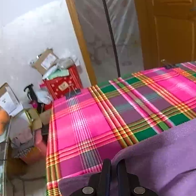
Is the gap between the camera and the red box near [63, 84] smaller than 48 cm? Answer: no
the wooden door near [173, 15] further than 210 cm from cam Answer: no
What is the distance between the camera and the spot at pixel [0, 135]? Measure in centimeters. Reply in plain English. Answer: The camera sees the spot at pixel [0, 135] at a depth of 60.6 cm.
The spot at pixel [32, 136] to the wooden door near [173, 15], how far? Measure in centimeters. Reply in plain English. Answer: In the real scene, the spot at pixel [32, 136] and the wooden door near [173, 15] are separated by 161.3 cm, point to point.
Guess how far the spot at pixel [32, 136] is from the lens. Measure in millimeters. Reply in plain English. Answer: In this image, the depth of the spot at pixel [32, 136] is roughly 1072 mm.
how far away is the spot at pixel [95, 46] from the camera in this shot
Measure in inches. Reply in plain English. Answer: In camera coordinates, the spot at pixel [95, 46] has a depth of 64.5 in.
